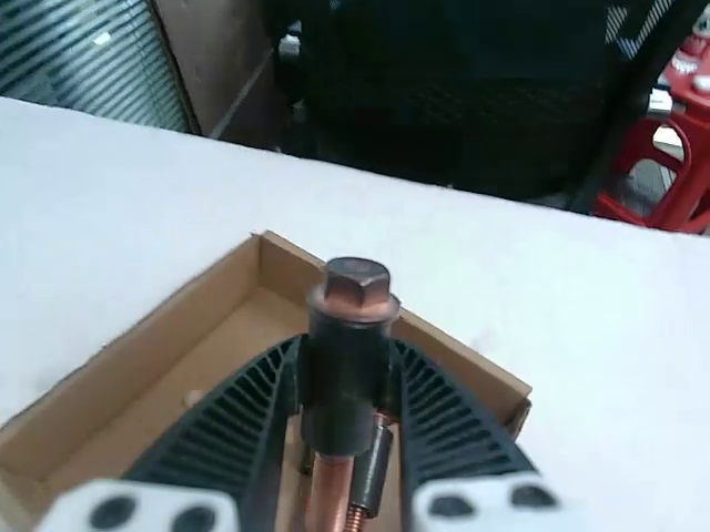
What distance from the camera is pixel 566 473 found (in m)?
0.223

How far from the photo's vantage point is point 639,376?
0.837 feet

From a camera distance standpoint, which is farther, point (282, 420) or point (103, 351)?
point (103, 351)

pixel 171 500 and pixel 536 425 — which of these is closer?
pixel 171 500

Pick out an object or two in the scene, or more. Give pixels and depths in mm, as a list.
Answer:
- cardboard box (168,321): 216 mm

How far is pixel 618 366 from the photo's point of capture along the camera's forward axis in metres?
0.259

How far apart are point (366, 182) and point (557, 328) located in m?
0.159

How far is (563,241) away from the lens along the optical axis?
31.6cm

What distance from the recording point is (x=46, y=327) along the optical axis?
0.266 meters

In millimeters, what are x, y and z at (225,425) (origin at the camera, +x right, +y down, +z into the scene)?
(-26, 30, 93)

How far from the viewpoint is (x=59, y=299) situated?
0.278 metres

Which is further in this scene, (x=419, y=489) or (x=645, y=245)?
(x=645, y=245)

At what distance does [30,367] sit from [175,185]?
5.74 inches

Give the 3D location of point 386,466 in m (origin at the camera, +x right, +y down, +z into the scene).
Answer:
(0.008, 0.077, 0.194)

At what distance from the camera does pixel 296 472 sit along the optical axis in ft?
0.671

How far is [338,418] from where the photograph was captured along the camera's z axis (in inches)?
4.77

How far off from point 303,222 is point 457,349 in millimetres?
153

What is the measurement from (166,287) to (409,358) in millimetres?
210
